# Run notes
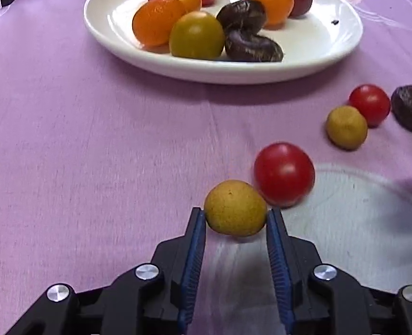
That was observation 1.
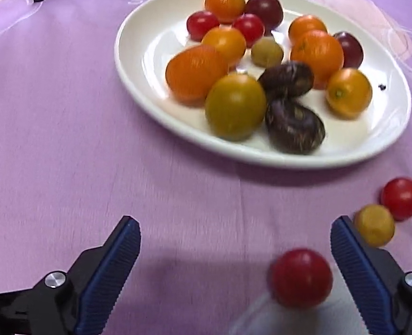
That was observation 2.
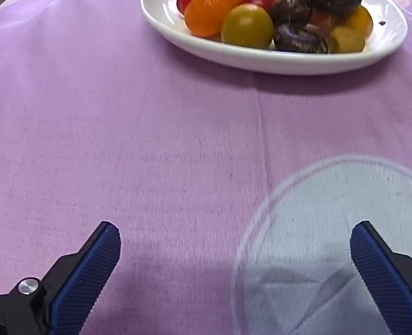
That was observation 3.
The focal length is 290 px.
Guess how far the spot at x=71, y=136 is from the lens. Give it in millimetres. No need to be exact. 183 millimeters
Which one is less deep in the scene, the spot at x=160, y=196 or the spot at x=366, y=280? The spot at x=366, y=280
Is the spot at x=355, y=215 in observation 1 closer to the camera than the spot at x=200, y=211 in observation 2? Yes
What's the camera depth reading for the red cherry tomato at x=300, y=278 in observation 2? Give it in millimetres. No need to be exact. 129 millimeters
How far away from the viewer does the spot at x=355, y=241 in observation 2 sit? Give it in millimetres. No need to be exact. 93 millimeters
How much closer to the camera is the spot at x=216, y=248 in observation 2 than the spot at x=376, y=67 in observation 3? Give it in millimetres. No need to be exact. 50 millimeters
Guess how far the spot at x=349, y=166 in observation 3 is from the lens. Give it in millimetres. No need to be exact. 158 millimeters
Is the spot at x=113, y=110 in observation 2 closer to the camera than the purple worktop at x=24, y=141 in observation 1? No
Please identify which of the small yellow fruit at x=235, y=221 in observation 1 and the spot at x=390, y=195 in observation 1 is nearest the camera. The small yellow fruit at x=235, y=221 in observation 1
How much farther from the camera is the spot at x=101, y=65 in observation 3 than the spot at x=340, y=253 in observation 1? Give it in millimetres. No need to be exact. 90 millimeters
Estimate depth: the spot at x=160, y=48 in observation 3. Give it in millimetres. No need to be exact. 232 millimeters
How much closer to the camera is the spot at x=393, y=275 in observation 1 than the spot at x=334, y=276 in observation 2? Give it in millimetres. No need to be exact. 25 millimeters
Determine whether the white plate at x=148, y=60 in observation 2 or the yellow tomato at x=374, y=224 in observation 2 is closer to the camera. The yellow tomato
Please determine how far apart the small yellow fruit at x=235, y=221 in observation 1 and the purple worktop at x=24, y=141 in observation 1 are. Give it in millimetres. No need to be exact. 147 millimeters
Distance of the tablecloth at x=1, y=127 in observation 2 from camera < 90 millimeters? No
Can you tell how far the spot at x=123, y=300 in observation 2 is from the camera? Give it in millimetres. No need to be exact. 139 millimeters
